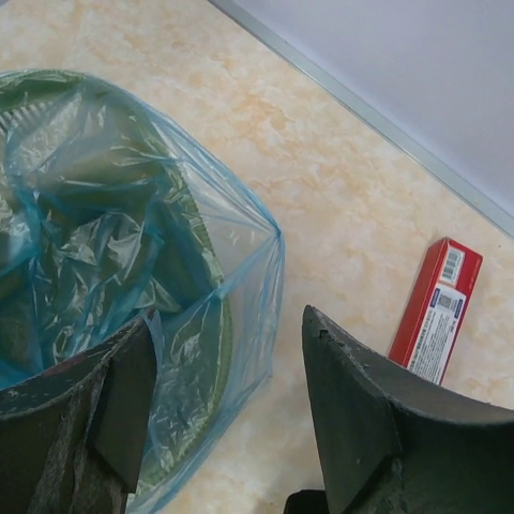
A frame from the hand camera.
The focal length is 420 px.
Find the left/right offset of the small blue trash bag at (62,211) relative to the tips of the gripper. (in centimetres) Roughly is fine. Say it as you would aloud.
left: eleven centimetres

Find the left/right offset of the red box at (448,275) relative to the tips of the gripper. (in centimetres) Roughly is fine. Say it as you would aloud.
right: twenty-three centimetres

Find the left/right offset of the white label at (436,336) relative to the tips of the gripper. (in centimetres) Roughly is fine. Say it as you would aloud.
right: twenty-one centimetres

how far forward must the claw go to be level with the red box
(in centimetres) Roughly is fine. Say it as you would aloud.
twenty centimetres

